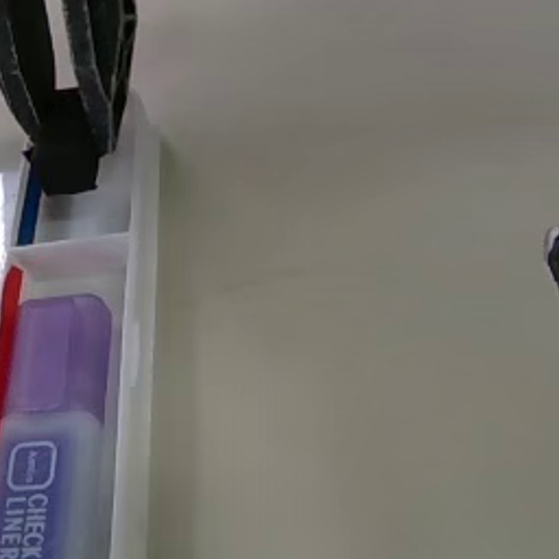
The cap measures 2.5 cm across.
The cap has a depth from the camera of 22.6 cm.
